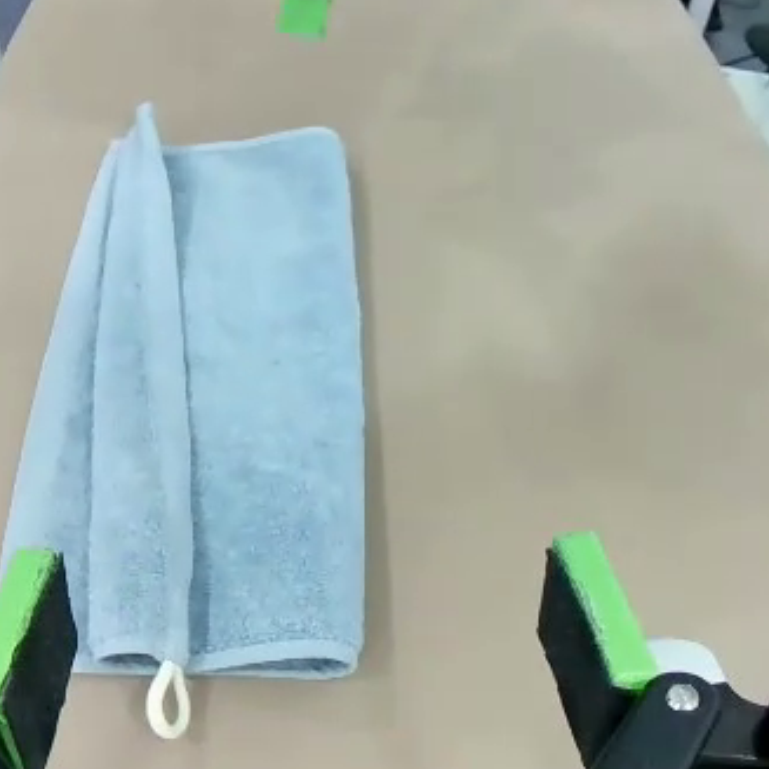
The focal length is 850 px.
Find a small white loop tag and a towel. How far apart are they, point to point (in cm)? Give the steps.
Small white loop tag: at (170, 678), depth ≈ 33.4 cm
Towel: at (191, 478), depth ≈ 39.3 cm
Gap in the image plane ≈ 7.7 cm
Depth gap = 39.3 - 33.4 = 5.9 cm
Straight-line distance = √(gap in the image plane² + depth gap²) = √(7.7² + 5.9²) = 9.7 cm
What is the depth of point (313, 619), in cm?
34.2
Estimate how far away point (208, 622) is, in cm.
34.7
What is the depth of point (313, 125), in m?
0.57
